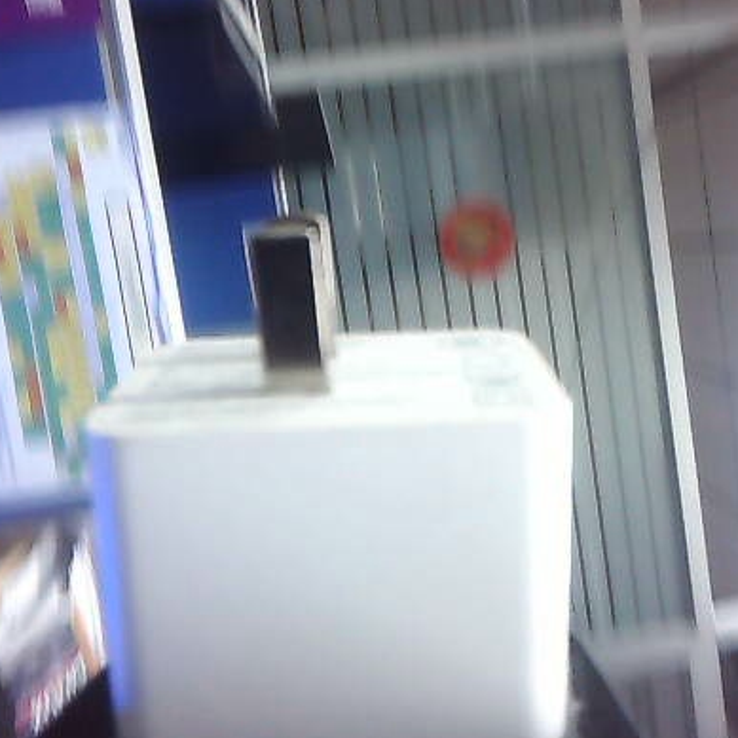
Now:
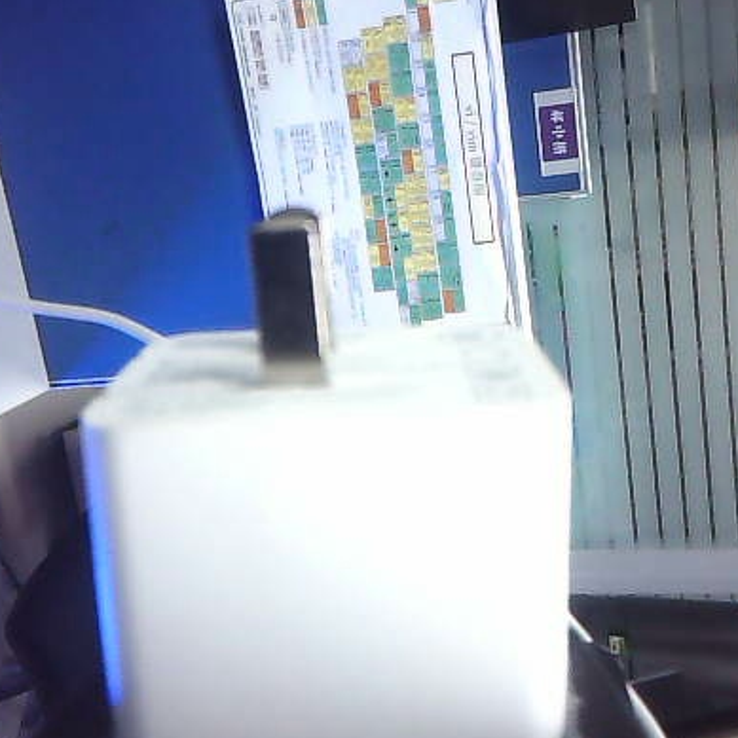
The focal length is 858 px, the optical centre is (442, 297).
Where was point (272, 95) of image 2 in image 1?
out of view
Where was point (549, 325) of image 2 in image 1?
hidden
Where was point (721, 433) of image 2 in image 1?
hidden
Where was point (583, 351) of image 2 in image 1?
hidden
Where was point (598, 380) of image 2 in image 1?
hidden
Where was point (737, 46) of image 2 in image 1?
[429, 192]
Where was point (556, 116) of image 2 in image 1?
hidden
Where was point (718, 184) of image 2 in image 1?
[423, 317]
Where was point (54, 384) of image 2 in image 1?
out of view
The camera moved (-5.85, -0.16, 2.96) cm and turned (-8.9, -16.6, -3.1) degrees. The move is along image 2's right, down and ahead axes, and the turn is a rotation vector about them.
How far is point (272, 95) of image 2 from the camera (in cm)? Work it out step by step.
In image 1: out of view, so can't triangulate
Estimated depth ~ 64.4 cm
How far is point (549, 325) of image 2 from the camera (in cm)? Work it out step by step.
In image 1: hidden, so can't triangulate
Estimated depth ~ 169.0 cm
